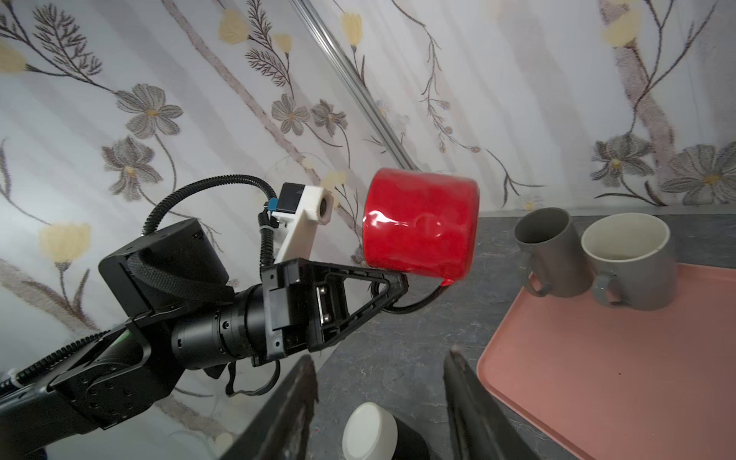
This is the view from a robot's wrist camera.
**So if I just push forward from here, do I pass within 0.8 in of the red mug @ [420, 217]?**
No

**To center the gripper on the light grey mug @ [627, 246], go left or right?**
right

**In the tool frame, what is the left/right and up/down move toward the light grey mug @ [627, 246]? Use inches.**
right: 13.0 / down: 3.7

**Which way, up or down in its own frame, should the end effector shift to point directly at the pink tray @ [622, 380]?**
down

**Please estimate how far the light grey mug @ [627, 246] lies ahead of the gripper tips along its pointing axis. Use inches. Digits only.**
8.9

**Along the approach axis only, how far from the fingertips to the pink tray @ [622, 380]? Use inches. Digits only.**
5.0

